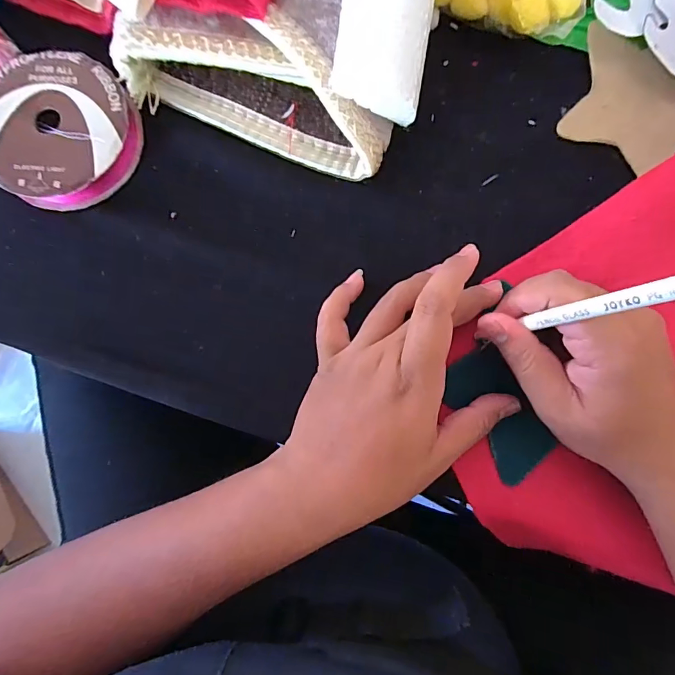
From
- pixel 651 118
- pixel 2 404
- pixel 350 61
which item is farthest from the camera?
pixel 2 404

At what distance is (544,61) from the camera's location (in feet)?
0.94

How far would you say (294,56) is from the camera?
25.5 cm

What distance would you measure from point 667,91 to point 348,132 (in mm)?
213

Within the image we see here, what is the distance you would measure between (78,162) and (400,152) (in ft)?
0.66

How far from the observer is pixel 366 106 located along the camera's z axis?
0.25m

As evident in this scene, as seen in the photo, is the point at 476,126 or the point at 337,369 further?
the point at 476,126

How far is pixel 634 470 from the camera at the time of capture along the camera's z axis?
8.55 inches

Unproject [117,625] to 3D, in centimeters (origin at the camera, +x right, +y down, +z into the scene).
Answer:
(-11.2, 14.8, 22.9)

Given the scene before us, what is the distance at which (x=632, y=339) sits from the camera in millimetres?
189

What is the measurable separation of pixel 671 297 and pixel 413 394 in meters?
0.12

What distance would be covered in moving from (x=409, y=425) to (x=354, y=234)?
13.0 centimetres

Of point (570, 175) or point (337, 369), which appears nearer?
point (337, 369)

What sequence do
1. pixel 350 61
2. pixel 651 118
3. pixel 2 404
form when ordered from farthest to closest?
1. pixel 2 404
2. pixel 651 118
3. pixel 350 61

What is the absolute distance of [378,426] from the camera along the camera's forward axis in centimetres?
22.1

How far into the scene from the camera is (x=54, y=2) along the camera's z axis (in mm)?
304

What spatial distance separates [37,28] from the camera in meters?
0.30

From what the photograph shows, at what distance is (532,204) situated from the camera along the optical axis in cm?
28.1

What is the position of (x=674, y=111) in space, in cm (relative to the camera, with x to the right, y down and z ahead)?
(22.1, -14.8, 26.8)

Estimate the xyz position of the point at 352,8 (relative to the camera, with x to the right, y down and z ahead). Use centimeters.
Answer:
(0.9, -17.8, 23.8)

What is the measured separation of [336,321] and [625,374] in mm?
152

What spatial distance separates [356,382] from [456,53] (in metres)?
0.24
